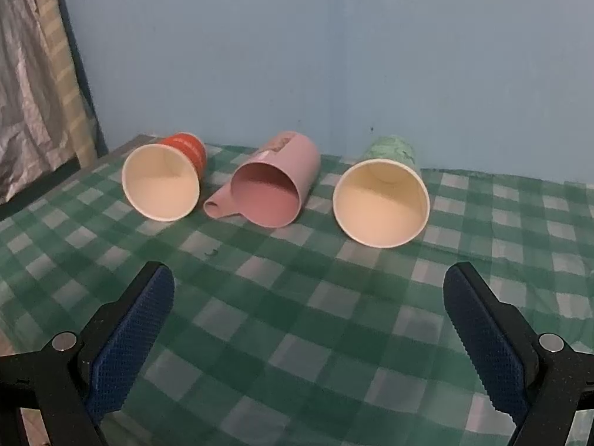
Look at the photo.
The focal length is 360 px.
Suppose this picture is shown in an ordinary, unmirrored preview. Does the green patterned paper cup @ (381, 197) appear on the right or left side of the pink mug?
Right.
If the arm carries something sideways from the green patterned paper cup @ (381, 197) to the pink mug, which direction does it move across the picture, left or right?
Left.
